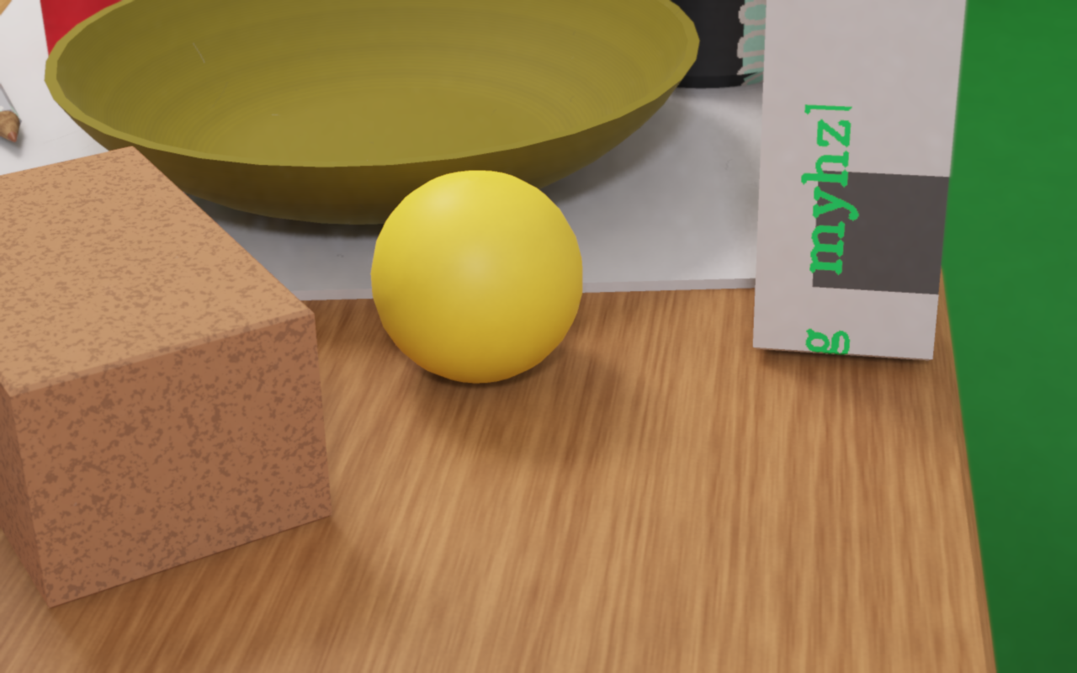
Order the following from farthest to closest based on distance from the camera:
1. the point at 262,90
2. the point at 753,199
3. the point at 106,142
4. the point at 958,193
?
the point at 958,193, the point at 262,90, the point at 753,199, the point at 106,142

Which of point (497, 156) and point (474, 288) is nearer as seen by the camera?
point (474, 288)

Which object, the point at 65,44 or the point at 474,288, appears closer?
the point at 474,288

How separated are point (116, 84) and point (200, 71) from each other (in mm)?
33

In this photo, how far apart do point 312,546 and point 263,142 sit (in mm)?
186

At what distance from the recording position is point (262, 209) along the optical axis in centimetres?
42.4

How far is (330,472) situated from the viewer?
35.5cm

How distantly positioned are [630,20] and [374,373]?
16.2 cm

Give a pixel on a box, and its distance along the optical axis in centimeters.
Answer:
[144,381], 30.8 centimeters

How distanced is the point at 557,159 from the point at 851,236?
7.8cm

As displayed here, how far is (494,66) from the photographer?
0.526m

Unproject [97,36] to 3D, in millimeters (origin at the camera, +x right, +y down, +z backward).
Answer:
(-119, -81, -490)

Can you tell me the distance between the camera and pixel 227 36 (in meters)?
0.524

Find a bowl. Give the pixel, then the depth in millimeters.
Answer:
[365, 92], 523 millimeters

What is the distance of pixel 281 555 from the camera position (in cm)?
33.0

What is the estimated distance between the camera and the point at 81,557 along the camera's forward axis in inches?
12.43

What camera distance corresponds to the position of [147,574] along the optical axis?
32.4cm

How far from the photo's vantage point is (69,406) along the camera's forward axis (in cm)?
30.3

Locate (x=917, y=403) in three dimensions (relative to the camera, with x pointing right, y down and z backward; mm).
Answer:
(78, 14, -374)
